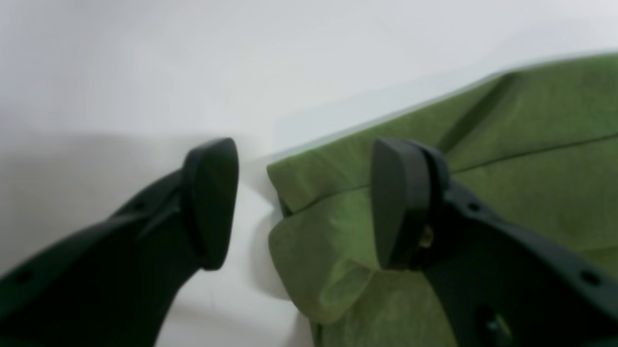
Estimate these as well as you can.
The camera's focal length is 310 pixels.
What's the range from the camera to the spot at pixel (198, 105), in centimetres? 20.1 cm
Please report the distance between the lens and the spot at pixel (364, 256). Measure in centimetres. 17.4 cm
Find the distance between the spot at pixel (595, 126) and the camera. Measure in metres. 0.149 m
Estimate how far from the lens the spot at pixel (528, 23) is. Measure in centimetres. 14.9 cm
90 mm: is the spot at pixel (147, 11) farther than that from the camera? yes
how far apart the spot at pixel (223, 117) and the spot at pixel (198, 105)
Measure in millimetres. 19 mm
